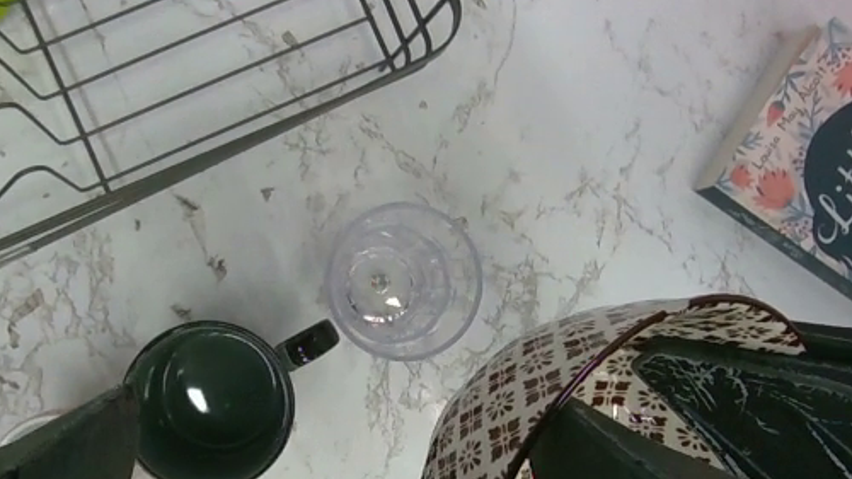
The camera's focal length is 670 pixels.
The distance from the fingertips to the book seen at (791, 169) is 17.1 in.
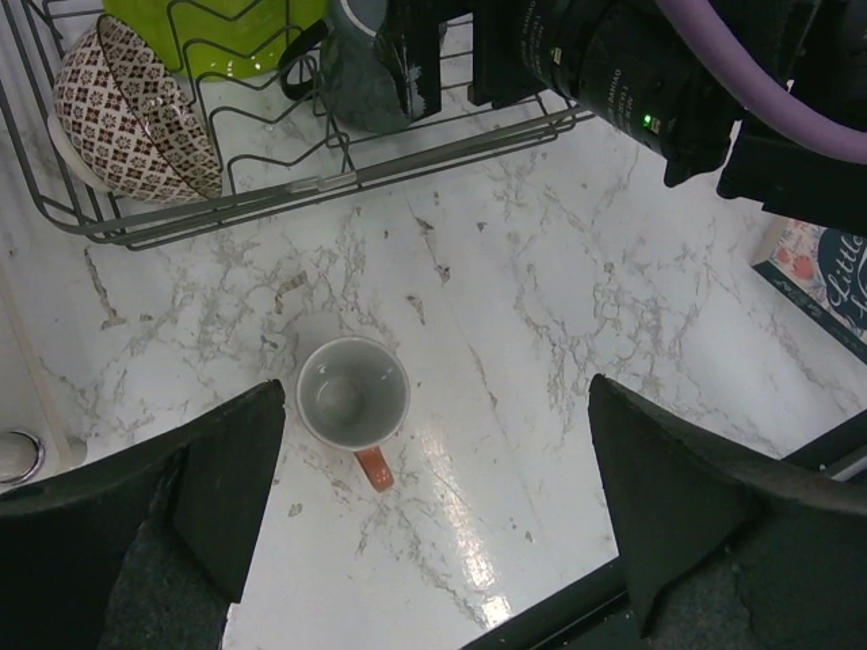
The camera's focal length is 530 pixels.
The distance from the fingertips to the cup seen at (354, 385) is 10.2 in.
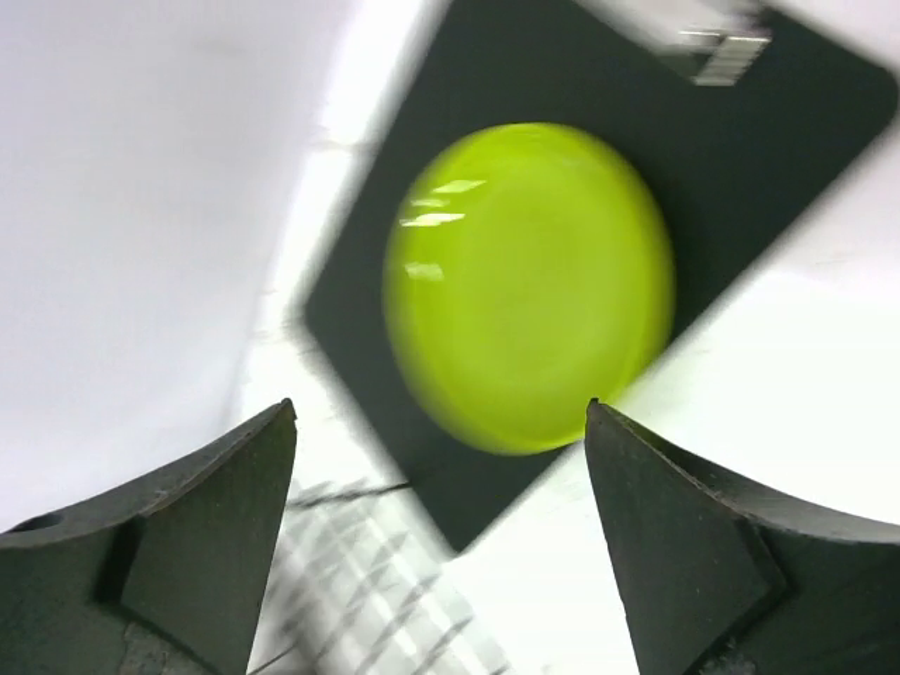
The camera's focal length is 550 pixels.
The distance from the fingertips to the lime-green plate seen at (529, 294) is 5.1 in.
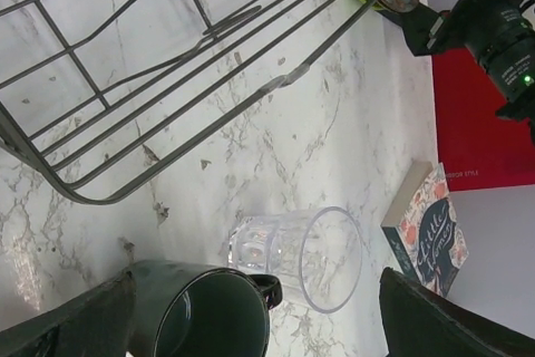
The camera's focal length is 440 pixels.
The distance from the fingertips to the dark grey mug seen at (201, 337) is 7.8 in.
